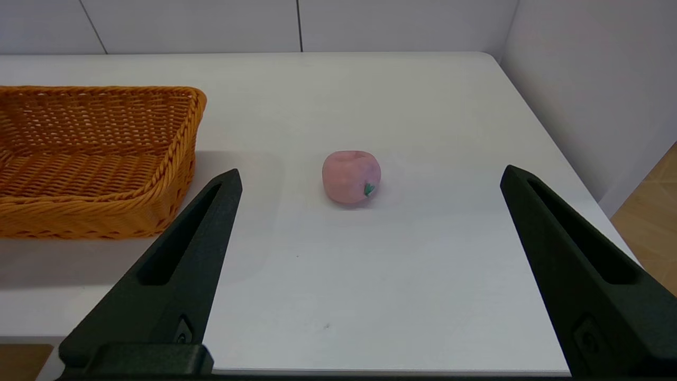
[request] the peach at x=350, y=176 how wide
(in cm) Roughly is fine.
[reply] 6
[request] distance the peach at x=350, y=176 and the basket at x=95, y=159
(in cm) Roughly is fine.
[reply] 35
